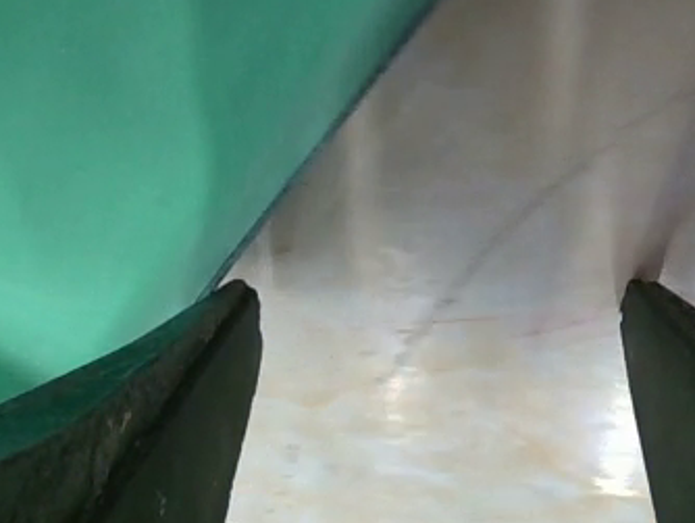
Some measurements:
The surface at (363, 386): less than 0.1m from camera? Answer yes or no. No.
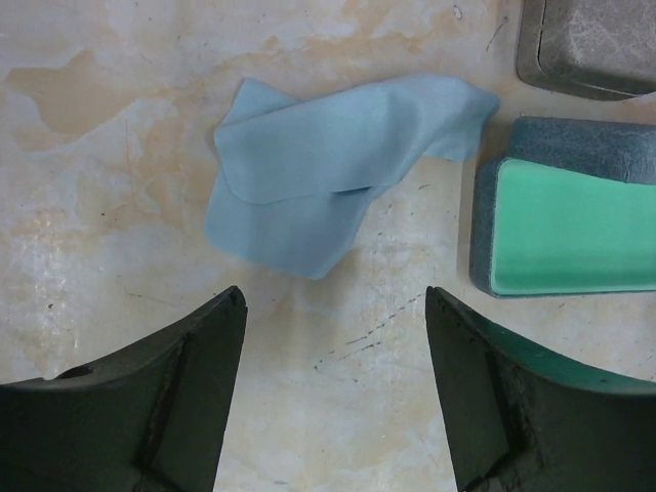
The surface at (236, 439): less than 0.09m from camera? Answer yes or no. No.
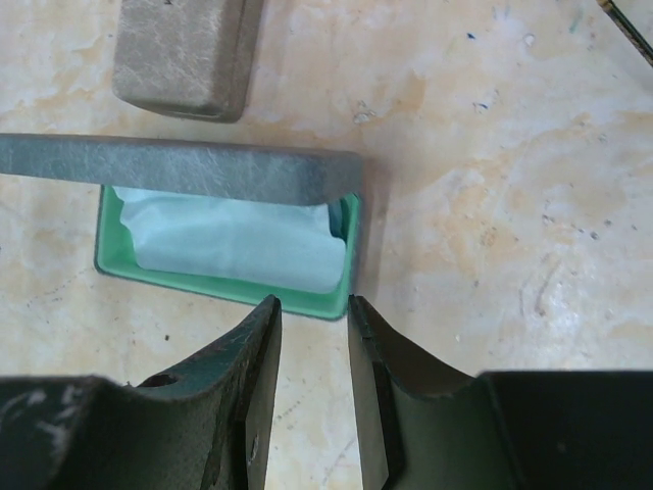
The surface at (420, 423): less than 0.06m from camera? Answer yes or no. Yes.
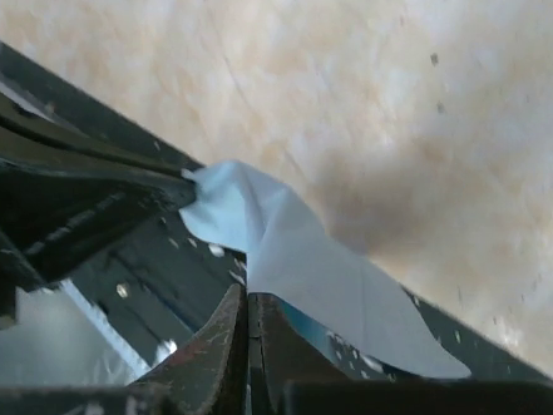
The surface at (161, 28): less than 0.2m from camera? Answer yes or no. No.
